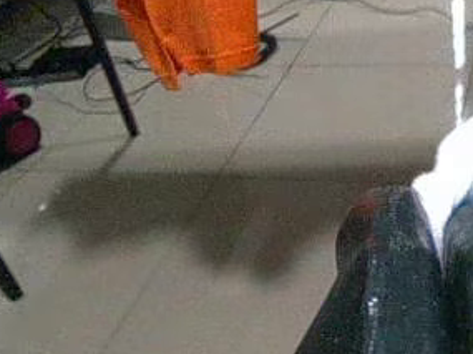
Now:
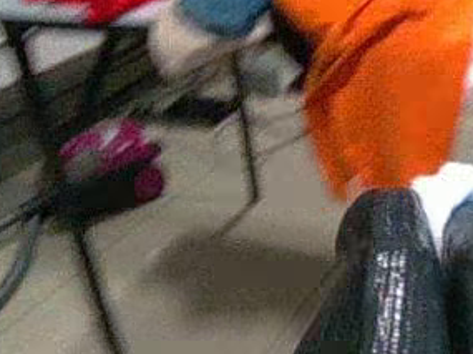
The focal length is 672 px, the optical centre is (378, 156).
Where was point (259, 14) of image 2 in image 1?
out of view
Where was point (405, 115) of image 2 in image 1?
out of view
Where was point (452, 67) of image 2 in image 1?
out of view
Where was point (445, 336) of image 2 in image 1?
on the gripper
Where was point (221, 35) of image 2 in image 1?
out of view
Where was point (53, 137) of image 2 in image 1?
out of view
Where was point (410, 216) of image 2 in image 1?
on the gripper
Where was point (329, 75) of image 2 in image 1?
out of view
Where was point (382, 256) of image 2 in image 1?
on the gripper
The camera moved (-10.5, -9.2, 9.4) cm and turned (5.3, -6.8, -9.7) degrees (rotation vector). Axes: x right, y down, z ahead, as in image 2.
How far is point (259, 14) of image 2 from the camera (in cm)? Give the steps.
Same point in image 1: out of view, so can't triangulate
Depth ≈ 75.6 cm
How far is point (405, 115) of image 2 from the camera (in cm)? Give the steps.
Same point in image 1: out of view, so can't triangulate
Depth ≈ 70.7 cm
